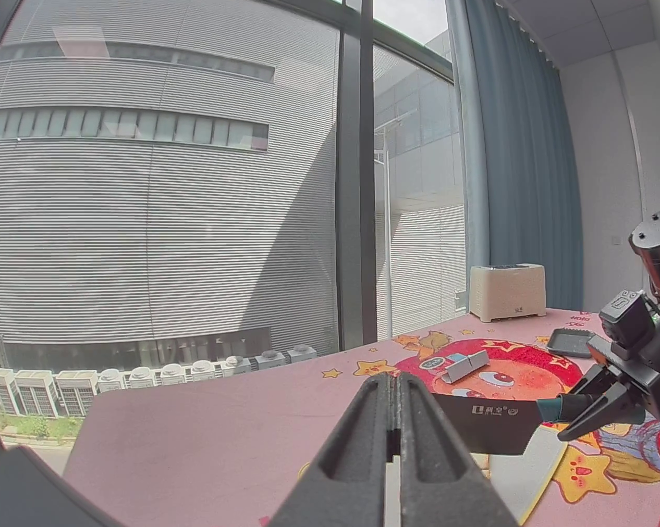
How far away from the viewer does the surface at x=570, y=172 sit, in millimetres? 1803
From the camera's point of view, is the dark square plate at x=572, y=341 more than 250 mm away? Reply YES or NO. YES
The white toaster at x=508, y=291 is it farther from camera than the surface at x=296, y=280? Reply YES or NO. NO
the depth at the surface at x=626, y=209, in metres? 1.520
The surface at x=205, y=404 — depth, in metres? 0.385
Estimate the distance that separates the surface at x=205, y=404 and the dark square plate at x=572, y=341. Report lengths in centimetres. 72.6
